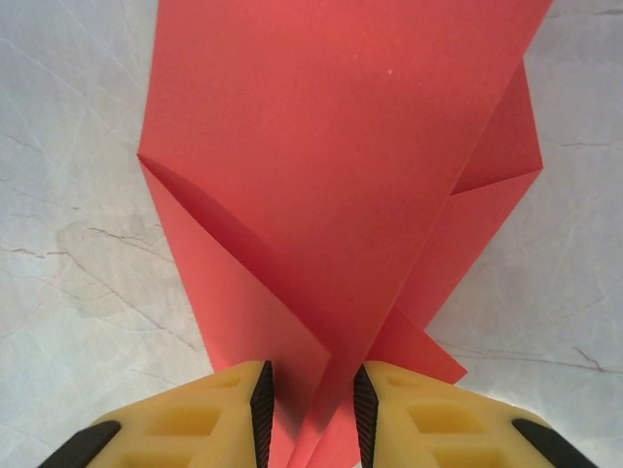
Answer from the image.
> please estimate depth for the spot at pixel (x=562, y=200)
89 mm.
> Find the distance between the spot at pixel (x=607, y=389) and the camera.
93 mm.
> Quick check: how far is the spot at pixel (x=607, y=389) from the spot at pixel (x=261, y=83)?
112 mm.
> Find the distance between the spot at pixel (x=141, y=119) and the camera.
119 mm.
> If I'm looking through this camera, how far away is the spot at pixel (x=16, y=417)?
164 mm.
